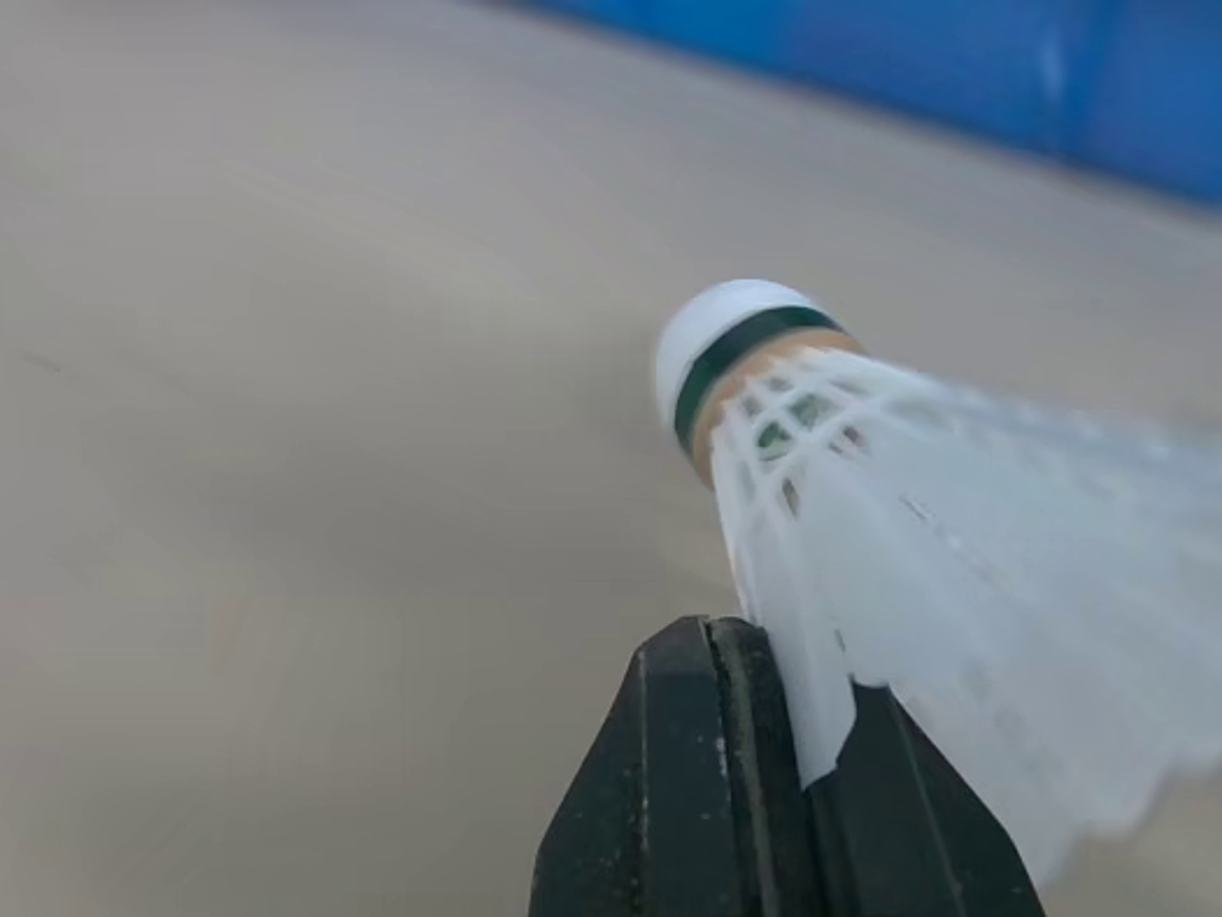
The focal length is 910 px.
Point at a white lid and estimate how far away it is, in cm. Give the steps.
Location: (736, 301)
Opposite edges: (655, 384), (781, 284)
Span in pixels = √((781 - 655)² + (384 - 284)²) = 161 px
Real span ≈ 2.2 cm
Distance = focal length × real span / span in pixels = 910 × 2.2 / 161 = 12.4 cm
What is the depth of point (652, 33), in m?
0.25
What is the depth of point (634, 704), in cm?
7.1
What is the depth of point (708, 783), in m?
0.06
